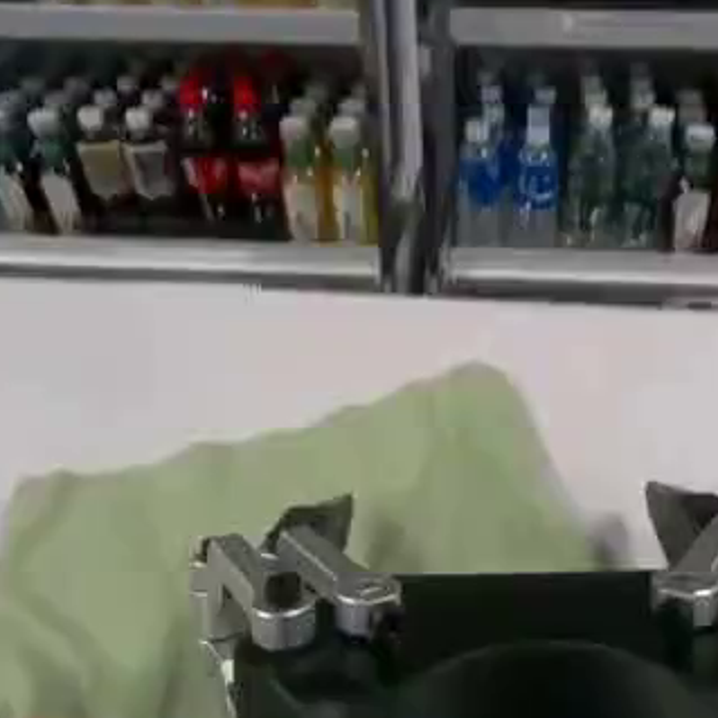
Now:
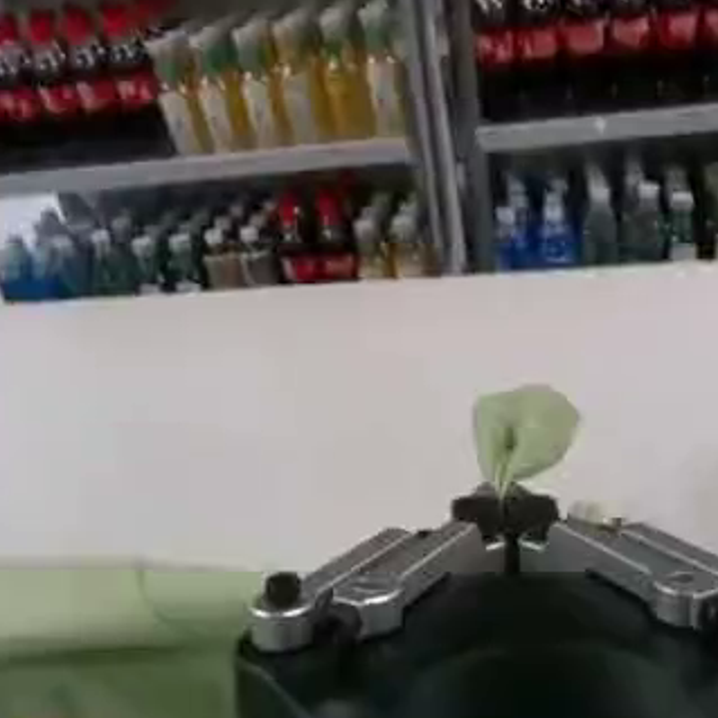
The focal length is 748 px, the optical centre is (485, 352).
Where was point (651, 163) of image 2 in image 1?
[663, 82]
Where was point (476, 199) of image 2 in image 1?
[440, 103]
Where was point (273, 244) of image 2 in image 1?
[171, 136]
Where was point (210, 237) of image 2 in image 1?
[86, 118]
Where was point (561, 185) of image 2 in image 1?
[550, 99]
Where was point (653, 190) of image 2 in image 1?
[667, 118]
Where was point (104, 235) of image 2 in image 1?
out of view
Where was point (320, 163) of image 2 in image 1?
[238, 34]
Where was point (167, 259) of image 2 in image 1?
[27, 142]
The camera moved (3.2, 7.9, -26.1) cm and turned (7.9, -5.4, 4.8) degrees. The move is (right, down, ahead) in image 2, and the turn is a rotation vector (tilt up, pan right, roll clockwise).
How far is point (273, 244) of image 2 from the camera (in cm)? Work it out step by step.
Match in image 1: (171, 136)
Lens distortion: small
With the camera's turn undone = (171, 136) rotated by (-7.9, 5.4, -4.8) degrees = (246, 272)
Parallax in y = 272 - 244 = 28 px
Pixels from centre = 272 - 352 = -80 px
Depth = (focal length * move down - pixels from centre * move ahead) / parallax = (748 * 7.9 - (-80) * (-26.1)) / 28 = (5909.2 - 2088) / 28 = 3821.2 / 28 = 136.5 cm
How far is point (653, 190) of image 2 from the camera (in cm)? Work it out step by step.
Match in image 1: (667, 118)
Lens distortion: small
With the camera's turn undone = (667, 118) rotated by (-7.9, 5.4, -4.8) degrees = (720, 206)
Parallax in x = 720 - 653 = 67 px
Pixels from centre = 720 - 485 = 235 px
Depth = (focal length * move right - pixels from centre * move ahead) / parallax = (748 * 3.2 - 235 * (-26.1)) / 67 = (2393.6 - (-6133.5)) / 67 = 8527.1 / 67 = 127.3 cm
